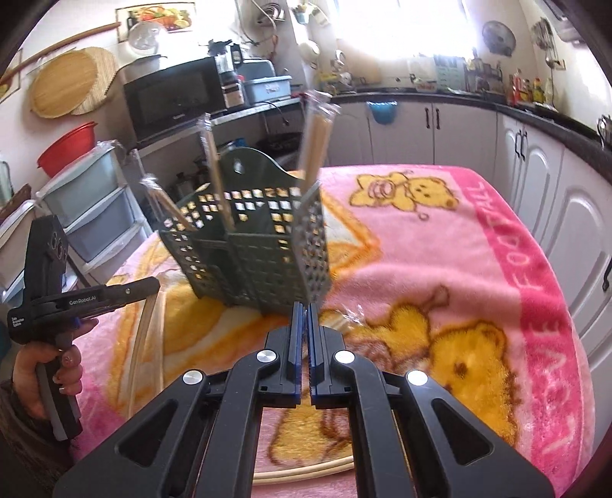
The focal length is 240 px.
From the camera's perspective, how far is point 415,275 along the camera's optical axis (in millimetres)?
237

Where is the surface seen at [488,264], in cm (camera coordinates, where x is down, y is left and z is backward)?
(1.6, -23.3, -22.8)

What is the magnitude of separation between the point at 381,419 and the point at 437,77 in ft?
6.623

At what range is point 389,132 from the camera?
1247 mm

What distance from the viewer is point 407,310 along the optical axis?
21.4 cm

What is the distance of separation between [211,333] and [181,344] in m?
0.042

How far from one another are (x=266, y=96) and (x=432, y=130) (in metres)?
1.007

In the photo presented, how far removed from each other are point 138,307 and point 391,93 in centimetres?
149.6

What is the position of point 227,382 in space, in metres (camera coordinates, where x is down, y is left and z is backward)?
(0.041, 0.024, -0.063)

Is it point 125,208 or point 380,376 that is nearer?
point 380,376

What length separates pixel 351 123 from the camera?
1.329 metres

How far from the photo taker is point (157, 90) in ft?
1.917

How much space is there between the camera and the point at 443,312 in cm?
20.0

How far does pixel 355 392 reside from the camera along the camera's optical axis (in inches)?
2.44

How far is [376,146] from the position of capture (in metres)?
1.350

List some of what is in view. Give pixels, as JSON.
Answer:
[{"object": "dark countertop", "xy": [536, 111]}]

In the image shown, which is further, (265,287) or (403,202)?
(403,202)
